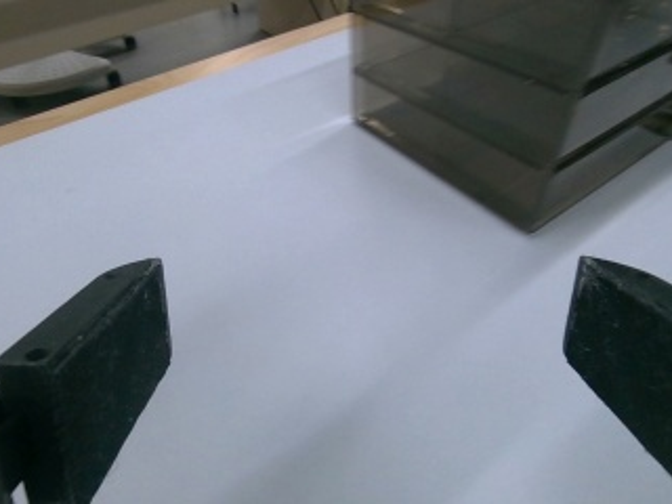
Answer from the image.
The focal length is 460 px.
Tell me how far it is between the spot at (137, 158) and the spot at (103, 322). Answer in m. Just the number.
0.229
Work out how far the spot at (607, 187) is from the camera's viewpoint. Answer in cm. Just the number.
23.8
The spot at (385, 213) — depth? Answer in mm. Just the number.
231
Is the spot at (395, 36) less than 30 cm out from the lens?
Yes.
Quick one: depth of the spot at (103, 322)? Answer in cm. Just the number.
7.1
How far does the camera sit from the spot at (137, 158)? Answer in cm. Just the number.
27.3
